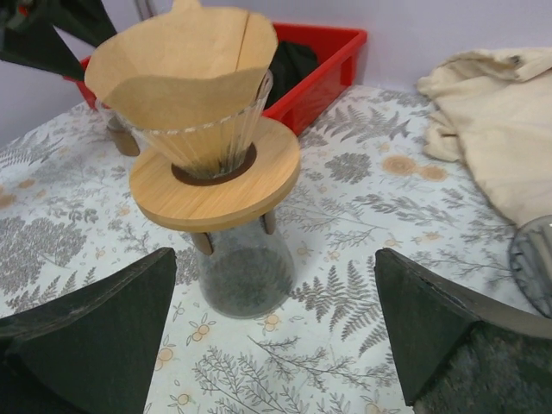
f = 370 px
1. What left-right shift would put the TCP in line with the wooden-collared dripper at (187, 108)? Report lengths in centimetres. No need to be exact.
left by 4
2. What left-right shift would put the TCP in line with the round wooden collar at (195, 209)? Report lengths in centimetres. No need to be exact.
left by 5
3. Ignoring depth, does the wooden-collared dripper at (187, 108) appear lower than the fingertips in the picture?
no
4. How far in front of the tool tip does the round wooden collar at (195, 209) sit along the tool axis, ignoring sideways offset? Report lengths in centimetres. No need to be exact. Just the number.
6
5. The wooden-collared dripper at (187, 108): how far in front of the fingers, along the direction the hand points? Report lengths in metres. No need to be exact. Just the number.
0.08
